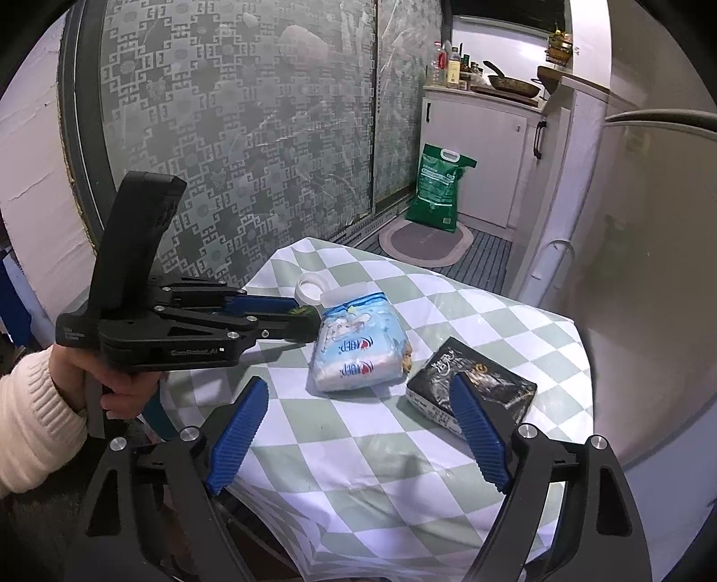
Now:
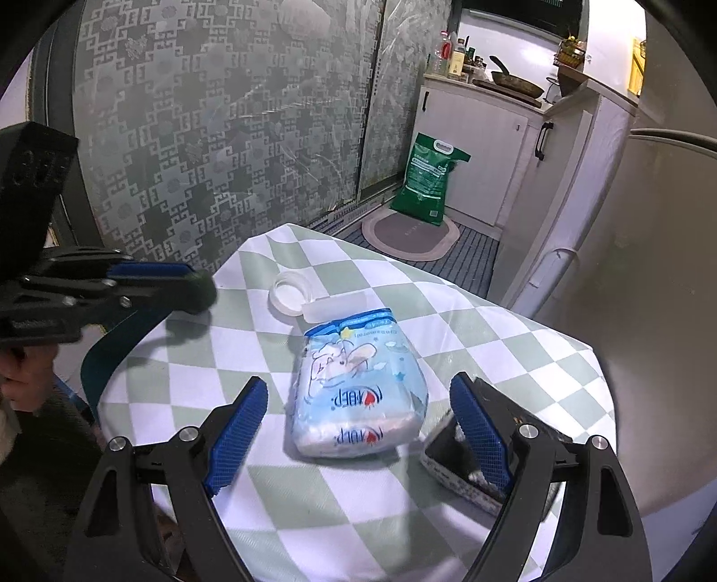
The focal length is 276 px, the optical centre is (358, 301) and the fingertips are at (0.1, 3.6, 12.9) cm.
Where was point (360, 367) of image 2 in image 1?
[359, 327]
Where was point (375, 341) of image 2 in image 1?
[370, 311]
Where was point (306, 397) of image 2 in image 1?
[322, 349]
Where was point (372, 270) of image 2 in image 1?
[374, 268]
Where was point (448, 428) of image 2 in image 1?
[424, 369]
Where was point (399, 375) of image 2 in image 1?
[385, 329]
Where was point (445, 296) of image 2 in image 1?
[432, 283]
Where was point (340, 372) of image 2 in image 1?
[345, 332]
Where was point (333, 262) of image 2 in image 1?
[343, 264]
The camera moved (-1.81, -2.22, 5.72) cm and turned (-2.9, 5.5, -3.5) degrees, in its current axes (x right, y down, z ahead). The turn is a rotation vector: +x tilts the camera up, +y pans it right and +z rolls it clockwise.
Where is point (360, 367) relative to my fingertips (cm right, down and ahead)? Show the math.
Same point in image 1: (359, 327)
Lens distortion: small
Corrected for the turn = (359, 327) rotated by (2.9, -5.5, 3.5) degrees = (331, 312)
Disparity in y = 312 − 367 = -55 px
Pixels from centre = 312 − 301 = 11 px
Depth = (focal length × move down − pixels from centre × move ahead) ÷ disparity = (276 × (-2.22) − 11 × 5.72) ÷ (-55) = (-612.72 − 62.92) ÷ (-55) = -675.64 ÷ (-55) = 12.3 cm
Right of the camera = (x − centre x) × depth ÷ focal length = (360 − 358) × 12.3 ÷ 276 = 0.1 cm
Down from the camera = (y − centre y) × depth ÷ focal length = (367 − 301) × 12.3 ÷ 276 = 2.9 cm
From the fingertips = (right, down, depth) − fingertips = (0.1, 2.9, 12.3) − (0.1, 3.6, 12.9) = (0.0, -0.7, -0.6) cm
Between the fingers? yes
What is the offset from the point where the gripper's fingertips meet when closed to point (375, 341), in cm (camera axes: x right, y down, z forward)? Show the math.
Same point in image 1: (370, 311)
Lens distortion: small
Corrected for the turn = (370, 311) rotated by (2.9, -5.5, 3.5) degrees = (343, 297)
Disparity in y = 297 − 341 = -44 px
Pixels from centre = 297 − 301 = -4 px
Depth = (focal length × move down − pixels from centre × move ahead) ÷ disparity = (276 × (-2.22) − (-4) × 5.72) ÷ (-44) = (-612.72 − (-22.88)) ÷ (-44) = -589.84 ÷ (-44) = 13.4 cm
Right of the camera = (x − centre x) × depth ÷ focal length = (375 − 358) × 13.4 ÷ 276 = 0.8 cm
Down from the camera = (y − centre y) × depth ÷ focal length = (341 − 301) × 13.4 ÷ 276 = 1.9 cm
From the fingertips = (right, down, depth) − fingertips = (0.8, 1.9, 13.4) − (0.1, 3.6, 12.9) = (0.7, -1.7, 0.5) cm
Between the fingers? maybe
